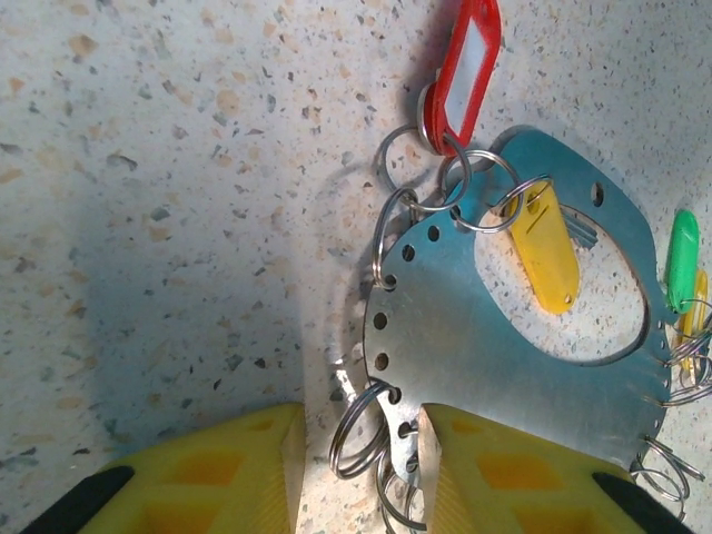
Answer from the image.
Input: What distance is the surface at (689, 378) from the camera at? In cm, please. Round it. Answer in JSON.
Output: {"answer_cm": 21}
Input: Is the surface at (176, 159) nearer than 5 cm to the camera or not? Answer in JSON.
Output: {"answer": false}
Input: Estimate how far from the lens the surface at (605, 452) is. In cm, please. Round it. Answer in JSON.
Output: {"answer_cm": 17}
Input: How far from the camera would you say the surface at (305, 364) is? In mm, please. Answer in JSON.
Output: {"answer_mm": 95}
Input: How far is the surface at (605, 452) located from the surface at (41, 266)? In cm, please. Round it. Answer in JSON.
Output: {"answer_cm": 19}
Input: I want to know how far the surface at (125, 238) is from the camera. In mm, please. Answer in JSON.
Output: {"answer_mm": 75}
